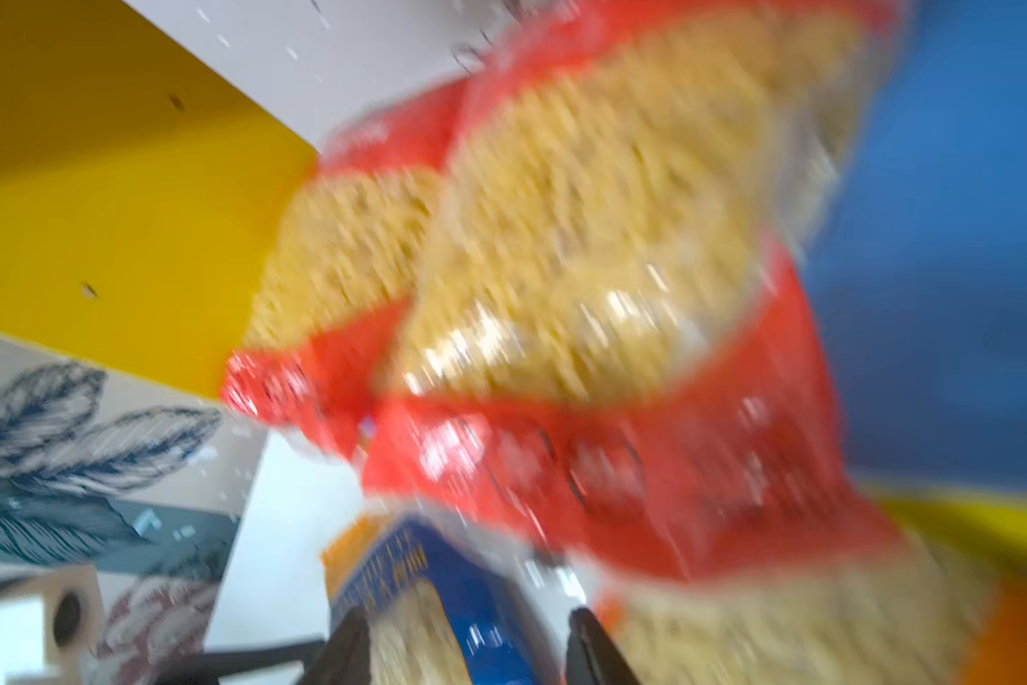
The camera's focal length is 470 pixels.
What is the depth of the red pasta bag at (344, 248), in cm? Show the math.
True size ≈ 18.6 cm
Edges: (287, 426), (391, 105)
Apparent size = √((391 − 287)² + (426 − 105)²) = 337 px
Distance from the camera = focal length × true size / apparent size = 470 × 18.6 / 337 = 25.9 cm
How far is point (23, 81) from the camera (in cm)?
25.1
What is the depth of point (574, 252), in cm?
14.7
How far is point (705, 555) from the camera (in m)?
0.115
